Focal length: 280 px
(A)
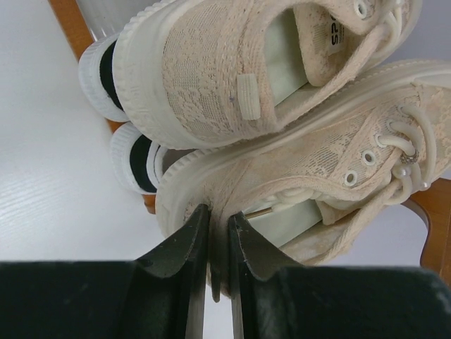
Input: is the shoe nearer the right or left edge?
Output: right
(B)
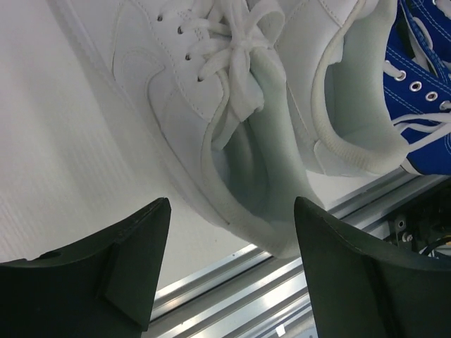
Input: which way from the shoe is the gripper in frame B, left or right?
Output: left
